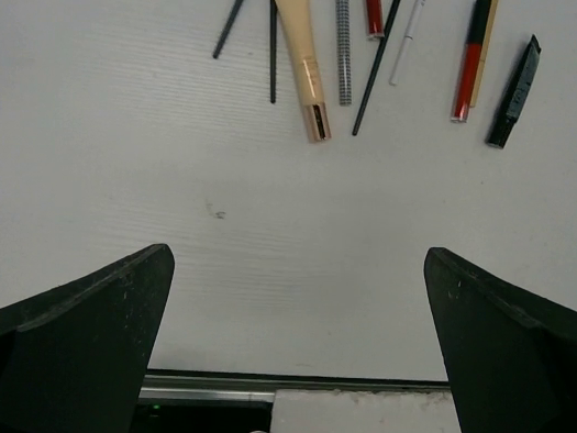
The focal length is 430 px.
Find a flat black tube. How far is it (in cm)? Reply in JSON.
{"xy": [514, 93], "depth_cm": 36.2}
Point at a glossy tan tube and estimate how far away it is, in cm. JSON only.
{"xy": [302, 55], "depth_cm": 33.0}
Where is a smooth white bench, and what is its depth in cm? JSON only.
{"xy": [99, 187], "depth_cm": 33.0}
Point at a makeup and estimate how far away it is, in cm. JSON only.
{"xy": [345, 21], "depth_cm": 34.1}
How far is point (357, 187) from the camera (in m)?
0.367
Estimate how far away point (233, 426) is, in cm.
37.9
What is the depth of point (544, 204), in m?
0.402
